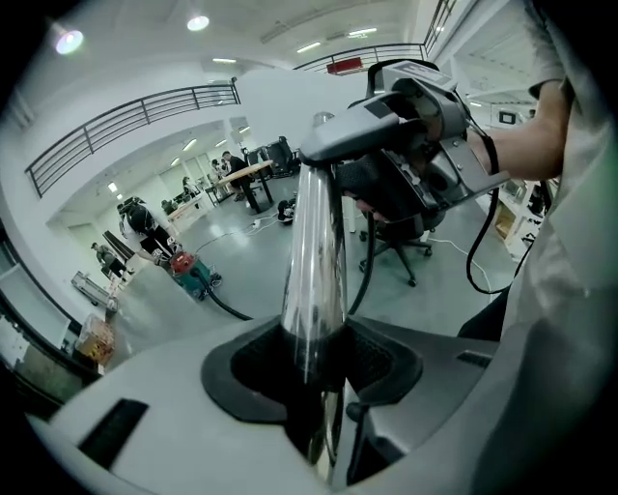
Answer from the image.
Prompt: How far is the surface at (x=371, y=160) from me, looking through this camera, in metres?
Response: About 0.14 metres from the camera.

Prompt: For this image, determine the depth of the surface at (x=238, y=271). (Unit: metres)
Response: Roughly 1.49 metres.

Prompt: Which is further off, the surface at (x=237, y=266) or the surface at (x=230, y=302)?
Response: Looks like the surface at (x=237, y=266).

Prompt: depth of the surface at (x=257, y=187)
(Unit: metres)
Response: That's 3.81 metres.

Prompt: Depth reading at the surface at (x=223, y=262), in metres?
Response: Its depth is about 1.68 metres.

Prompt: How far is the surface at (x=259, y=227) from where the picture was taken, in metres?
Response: Somewhere near 2.11 metres.

